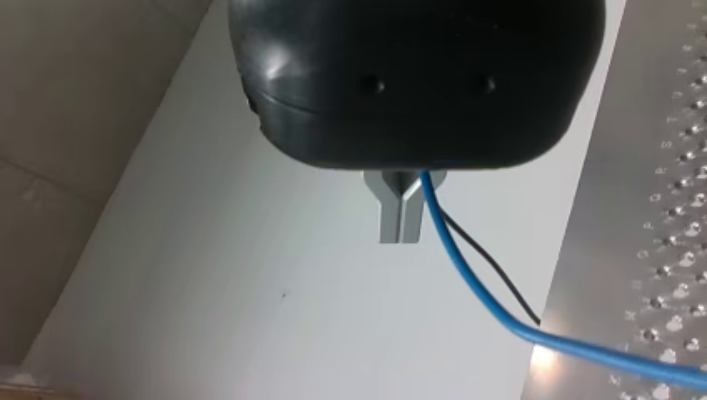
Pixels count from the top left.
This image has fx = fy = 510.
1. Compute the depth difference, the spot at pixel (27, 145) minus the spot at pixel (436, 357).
2.8 ft.
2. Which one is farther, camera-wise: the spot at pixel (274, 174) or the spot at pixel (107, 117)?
The spot at pixel (107, 117).
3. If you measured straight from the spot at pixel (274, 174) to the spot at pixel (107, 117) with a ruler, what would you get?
3.2 ft.
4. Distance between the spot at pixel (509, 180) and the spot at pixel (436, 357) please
1.4 ft.
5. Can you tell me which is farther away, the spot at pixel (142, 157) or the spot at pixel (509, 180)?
The spot at pixel (142, 157).
